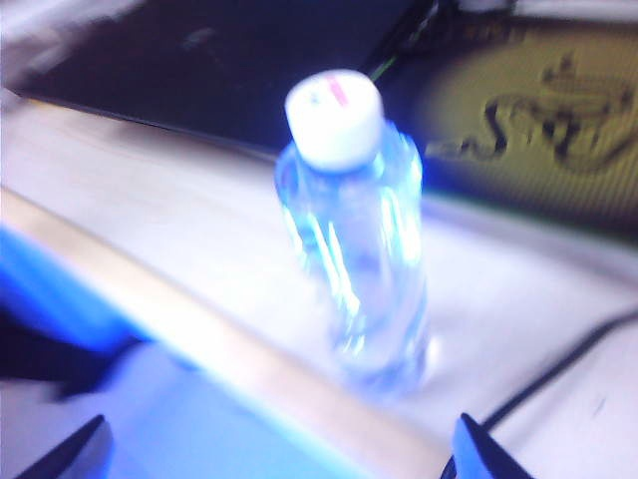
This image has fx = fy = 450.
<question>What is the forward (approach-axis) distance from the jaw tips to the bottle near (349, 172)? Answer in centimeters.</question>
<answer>7.4 cm</answer>
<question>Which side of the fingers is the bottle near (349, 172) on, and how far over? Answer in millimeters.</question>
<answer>right by 15 mm</answer>
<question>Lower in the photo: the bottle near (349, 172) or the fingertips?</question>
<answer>the fingertips</answer>
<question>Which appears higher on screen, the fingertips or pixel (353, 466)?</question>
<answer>the fingertips</answer>
